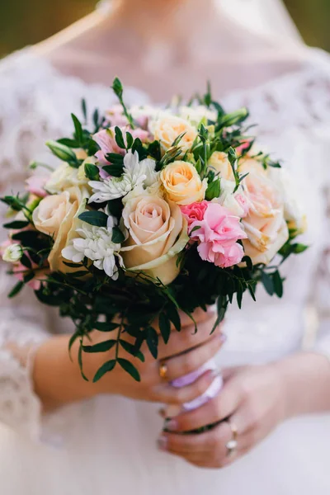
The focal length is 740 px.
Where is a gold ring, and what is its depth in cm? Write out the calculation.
Position in the image: (233, 440)
Edges: (231, 456), (233, 422)
Span in the image = sqrt((233 - 231)^2 + (456 - 422)^2) = 34 px
Real span ≈ 2.6 cm
Depth = focal length * real span / span in the image = 740 * 2.6 / 34 = 56.6 cm
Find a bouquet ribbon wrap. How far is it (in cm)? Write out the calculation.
Position in the image: (201, 398)
Edges: (167, 417), (218, 368)
Span in the image = sqrt((218 - 167)^2 + (417 - 368)^2) = 71 px
Real span ≈ 5.5 cm
Depth = focal length * real span / span in the image = 740 * 5.5 / 71 = 57.3 cm
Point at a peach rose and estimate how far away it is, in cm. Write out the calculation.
Position in the image: (263, 219)
Edges: (253, 166), (266, 264)
Span in the image = sqrt((266 - 253)^2 + (264 - 166)^2) = 99 px
Real span ≈ 6.5 cm
Depth = focal length * real span / span in the image = 740 * 6.5 / 99 = 48.6 cm
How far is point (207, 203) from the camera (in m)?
0.463
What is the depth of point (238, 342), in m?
0.706
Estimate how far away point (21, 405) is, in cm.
63.1
